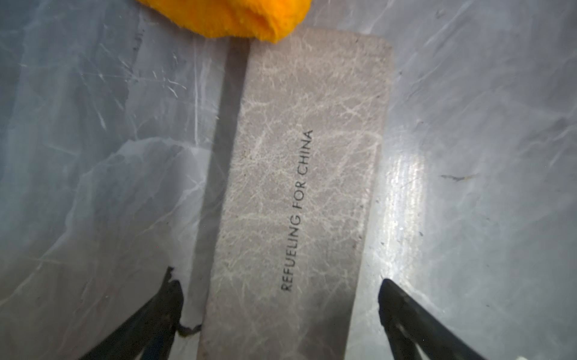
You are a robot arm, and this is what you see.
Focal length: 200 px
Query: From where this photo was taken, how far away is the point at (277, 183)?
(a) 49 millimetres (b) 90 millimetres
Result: b
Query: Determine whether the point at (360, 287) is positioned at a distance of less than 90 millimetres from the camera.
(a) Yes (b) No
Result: b
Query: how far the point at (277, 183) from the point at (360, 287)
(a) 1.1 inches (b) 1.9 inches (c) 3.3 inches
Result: c
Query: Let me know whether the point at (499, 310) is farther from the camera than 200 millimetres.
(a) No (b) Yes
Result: a
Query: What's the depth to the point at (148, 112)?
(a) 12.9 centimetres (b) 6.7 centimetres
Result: a
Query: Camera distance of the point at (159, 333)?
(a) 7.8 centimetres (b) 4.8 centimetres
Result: a
